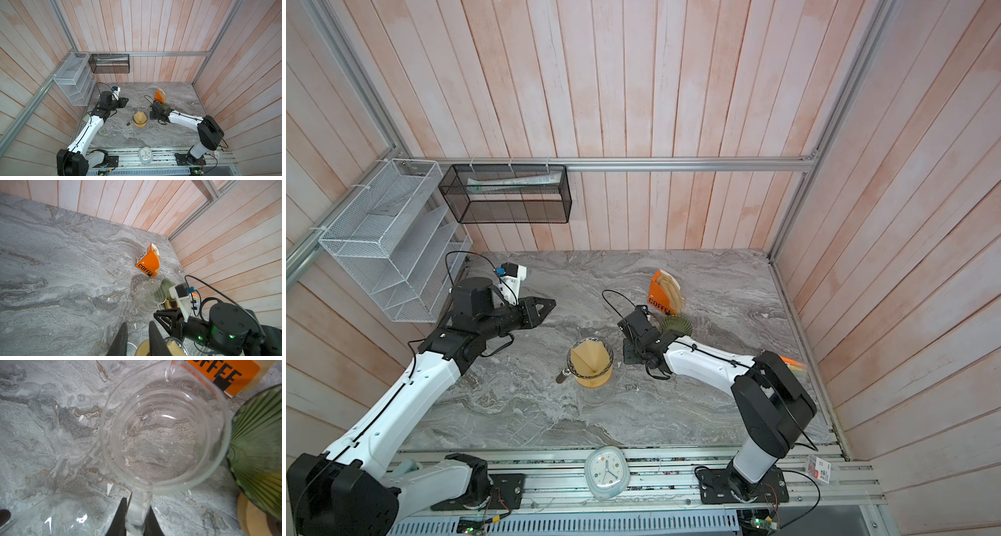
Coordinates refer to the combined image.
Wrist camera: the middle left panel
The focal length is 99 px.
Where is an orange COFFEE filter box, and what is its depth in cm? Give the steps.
Pixel: (148, 262)
Endpoints: (142, 253), (160, 268)
Span in pixels = sqrt((160 - 142)^2 + (268 - 253)^2) = 23 px
True span: about 10.4 cm
Depth = focal length * true span / span in pixels = 99 * 10.4 / 23 = 44.8 cm
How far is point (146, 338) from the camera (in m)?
0.36
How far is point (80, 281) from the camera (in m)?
0.32
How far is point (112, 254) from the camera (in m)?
0.43
